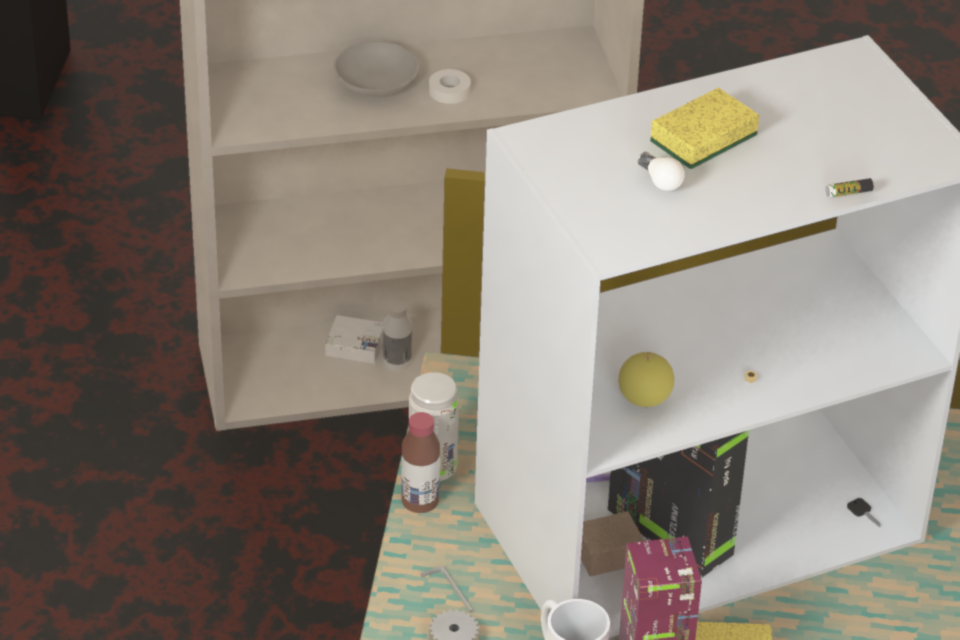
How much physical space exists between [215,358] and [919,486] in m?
1.473

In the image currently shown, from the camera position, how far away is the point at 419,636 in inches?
126.48

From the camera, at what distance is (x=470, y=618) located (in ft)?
10.521

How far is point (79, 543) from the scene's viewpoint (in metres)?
4.324

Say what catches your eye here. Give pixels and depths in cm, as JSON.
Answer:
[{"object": "bottle", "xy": [420, 465], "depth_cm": 331.3}, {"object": "sponge", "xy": [704, 128], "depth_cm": 297.1}]

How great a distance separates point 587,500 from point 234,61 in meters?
1.242

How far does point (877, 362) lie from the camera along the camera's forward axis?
3.161m

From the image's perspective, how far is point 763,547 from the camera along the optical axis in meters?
3.328

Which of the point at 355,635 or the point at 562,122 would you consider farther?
the point at 355,635

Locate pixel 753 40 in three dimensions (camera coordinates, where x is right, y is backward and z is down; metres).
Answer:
(0.539, -5.412, -0.551)

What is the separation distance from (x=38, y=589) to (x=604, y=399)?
1.448 metres

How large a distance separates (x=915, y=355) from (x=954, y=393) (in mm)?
678

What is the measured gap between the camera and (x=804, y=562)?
3.310 meters

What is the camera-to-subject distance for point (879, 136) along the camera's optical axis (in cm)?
301.6

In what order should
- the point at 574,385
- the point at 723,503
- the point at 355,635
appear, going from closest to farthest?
the point at 574,385
the point at 723,503
the point at 355,635

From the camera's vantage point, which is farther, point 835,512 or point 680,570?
point 835,512

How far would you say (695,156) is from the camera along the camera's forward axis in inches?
116.27

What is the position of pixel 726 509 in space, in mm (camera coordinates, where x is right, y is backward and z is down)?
(291, -3241, 224)
